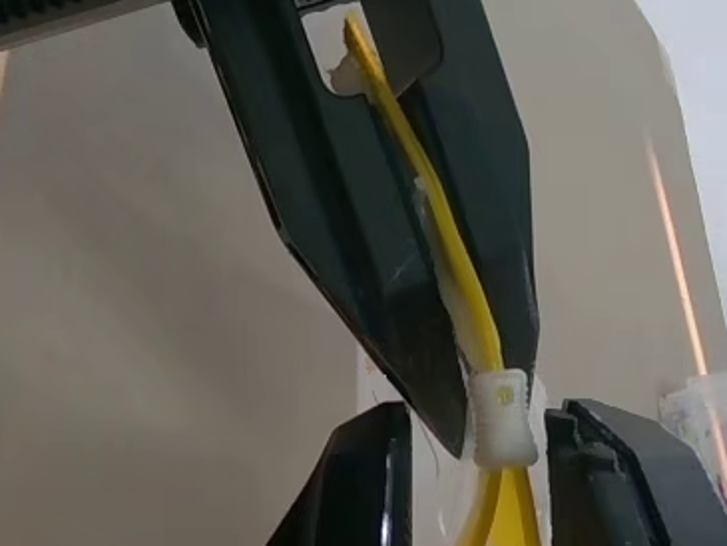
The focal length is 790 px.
> How long is the small white slider, as best you can tell?
12 mm
> How much distance separates the camera from the small white slider?
97 mm
